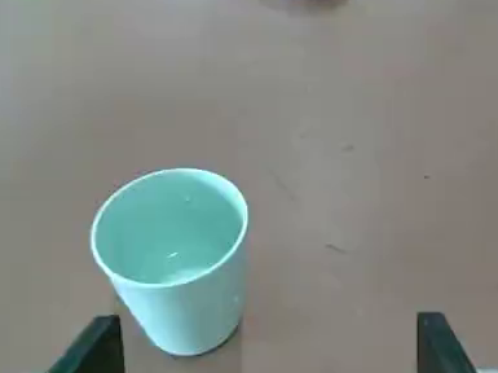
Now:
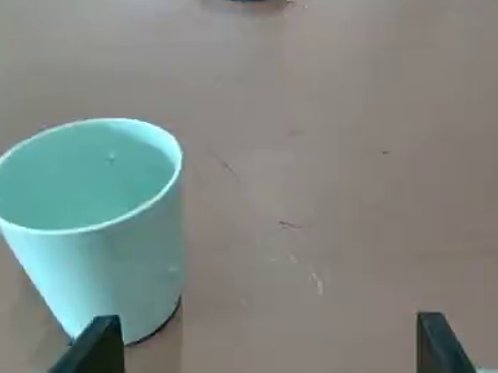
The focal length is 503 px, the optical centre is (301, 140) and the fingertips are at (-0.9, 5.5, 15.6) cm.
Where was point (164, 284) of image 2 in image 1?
[229, 309]
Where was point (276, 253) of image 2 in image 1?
[323, 276]
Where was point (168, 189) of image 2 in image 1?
[237, 248]
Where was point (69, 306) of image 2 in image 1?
[162, 333]
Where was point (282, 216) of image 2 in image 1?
[330, 240]
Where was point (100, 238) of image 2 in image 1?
[187, 289]
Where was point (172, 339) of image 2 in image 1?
[234, 354]
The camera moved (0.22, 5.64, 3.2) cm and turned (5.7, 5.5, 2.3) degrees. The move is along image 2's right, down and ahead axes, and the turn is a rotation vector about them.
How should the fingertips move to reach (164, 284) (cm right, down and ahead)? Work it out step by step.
In image 1: (229, 309)
Lens distortion: small
Corrected for the turn = (229, 309) rotated by (-5.7, -5.5, -2.3) degrees = (183, 375)
Parallax in y = 375 - 284 = 91 px
Pixels from centre = 375 - 140 = 235 px
Depth = (focal length * move down - pixels from centre * move ahead) / parallax = (503 * 5.64 - 235 * 3.2) / 91 = (2836.92 - 752) / 91 = 2084.92 / 91 = 22.9 cm
Right of the camera = (x - centre x) * depth / focal length = (164 - 301) * 22.9 / 503 = -6.2 cm
Down from the camera = (y - centre y) * depth / focal length = (284 - 140) * 22.9 / 503 = 6.6 cm
From the fingertips = (right, down, depth) - fingertips = (-6.2, 6.6, 22.9) - (-0.9, 5.5, 15.6) = (-5.3, 1.1, 7.3) cm
Between the fingers? no
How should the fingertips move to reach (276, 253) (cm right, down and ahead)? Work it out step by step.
In image 1: (323, 276)
Lens distortion: small
Corrected for the turn = (323, 276) rotated by (-5.7, -5.5, -2.3) degrees = (281, 331)
Parallax in y = 331 - 253 = 78 px
Pixels from centre = 331 - 140 = 191 px
Depth = (focal length * move down - pixels from centre * move ahead) / parallax = (503 * 5.64 - 191 * 3.2) / 78 = (2836.92 - 611.2) / 78 = 2225.72 / 78 = 28.5 cm
Right of the camera = (x - centre x) * depth / focal length = (276 - 301) * 28.5 / 503 = -1.4 cm
Down from the camera = (y - centre y) * depth / focal length = (253 - 140) * 28.5 / 503 = 6.4 cm
From the fingertips = (right, down, depth) - fingertips = (-1.4, 6.4, 28.5) - (-0.9, 5.5, 15.6) = (-0.5, 0.9, 12.9) cm
Between the fingers? no
